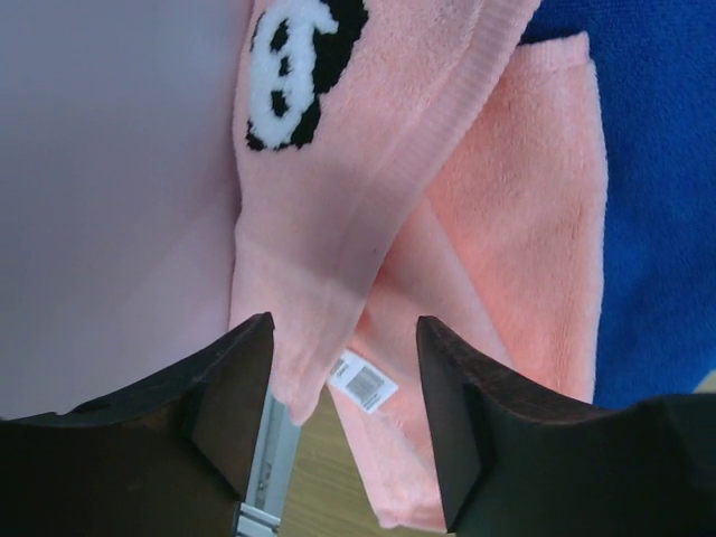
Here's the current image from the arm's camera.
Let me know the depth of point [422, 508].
26.6 centimetres
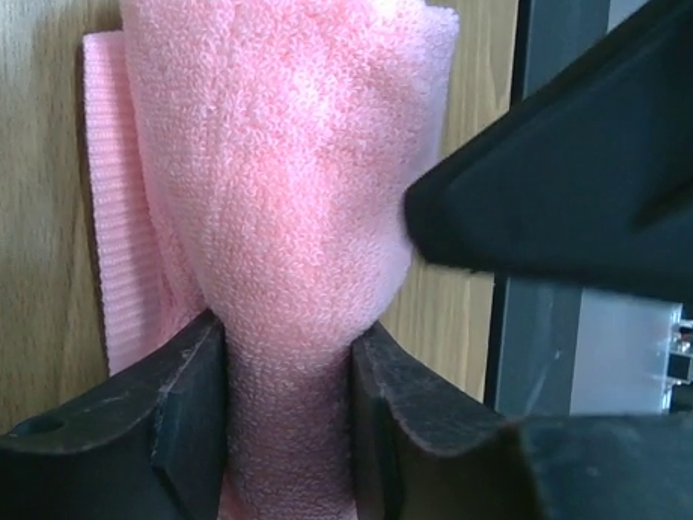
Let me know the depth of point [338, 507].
13.3 centimetres
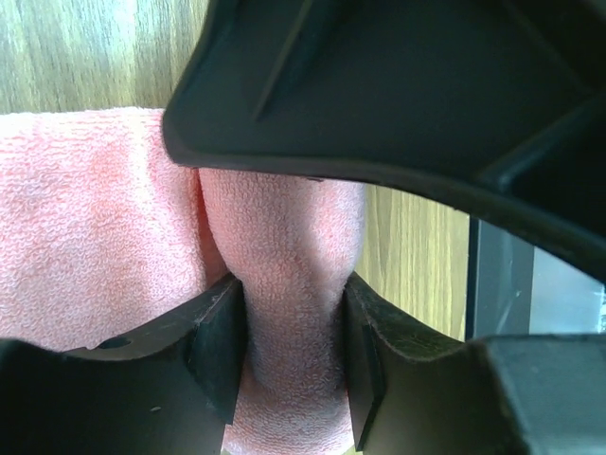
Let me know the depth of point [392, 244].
22.1 centimetres
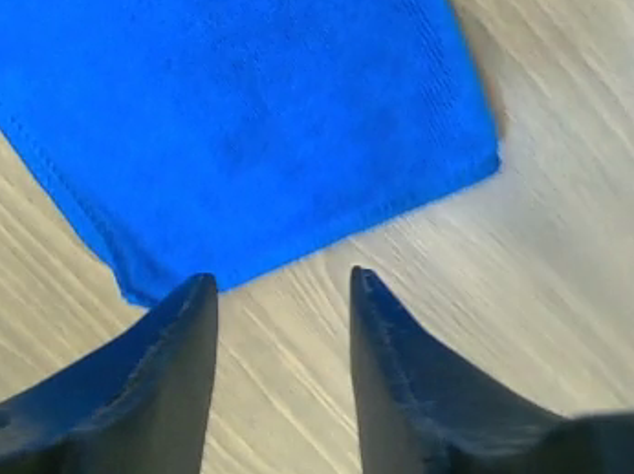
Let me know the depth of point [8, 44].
23.3 centimetres
